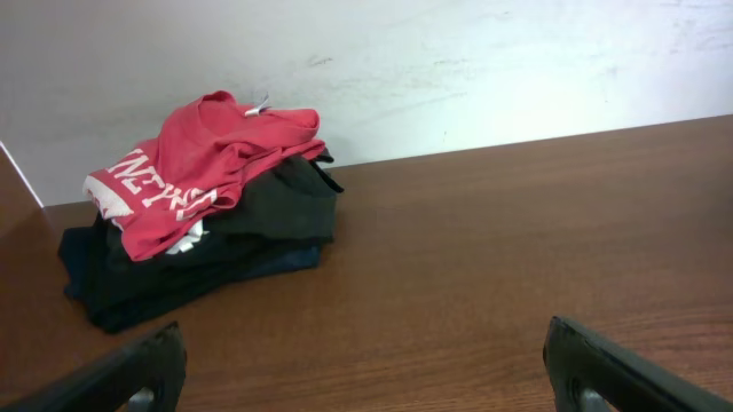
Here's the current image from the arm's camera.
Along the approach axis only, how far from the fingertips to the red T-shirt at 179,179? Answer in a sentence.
Depth-wise, along the approach, the red T-shirt at 179,179 lies in front of the fingers by 28.7 cm.
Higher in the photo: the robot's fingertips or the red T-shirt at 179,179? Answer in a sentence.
In the photo, the red T-shirt at 179,179 appears higher than the robot's fingertips.
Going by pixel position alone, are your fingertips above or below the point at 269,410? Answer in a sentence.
The fingertips appear above the point at 269,410 in the camera image.
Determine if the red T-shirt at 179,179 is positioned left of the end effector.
Yes
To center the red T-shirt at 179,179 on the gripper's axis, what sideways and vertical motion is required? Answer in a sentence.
Move the gripper 19.6 cm to the left and 7.1 cm down.
